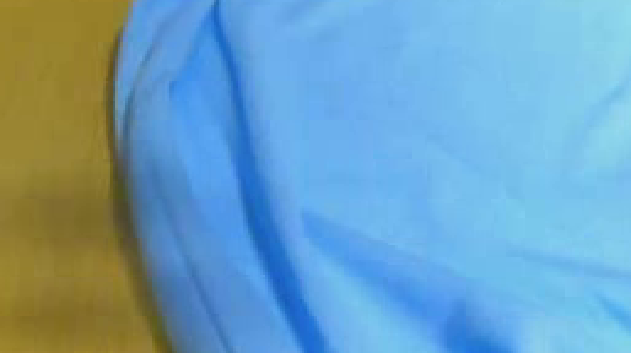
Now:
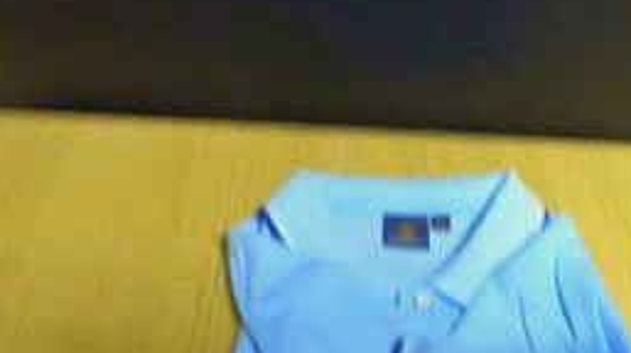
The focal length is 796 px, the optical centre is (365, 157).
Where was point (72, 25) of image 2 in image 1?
out of view
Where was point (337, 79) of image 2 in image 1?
out of view
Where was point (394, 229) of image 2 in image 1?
out of view
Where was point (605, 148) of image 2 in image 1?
out of view
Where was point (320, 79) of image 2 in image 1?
out of view
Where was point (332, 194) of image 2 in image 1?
out of view
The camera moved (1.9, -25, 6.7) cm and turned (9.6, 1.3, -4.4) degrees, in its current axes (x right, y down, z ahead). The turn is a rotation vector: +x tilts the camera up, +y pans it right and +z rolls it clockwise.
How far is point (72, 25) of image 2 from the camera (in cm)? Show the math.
Match in image 1: out of view, so can't triangulate
Depth by eye: about 42.2 cm
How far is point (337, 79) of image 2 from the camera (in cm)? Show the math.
Match in image 1: out of view, so can't triangulate
Depth by eye: about 47.3 cm
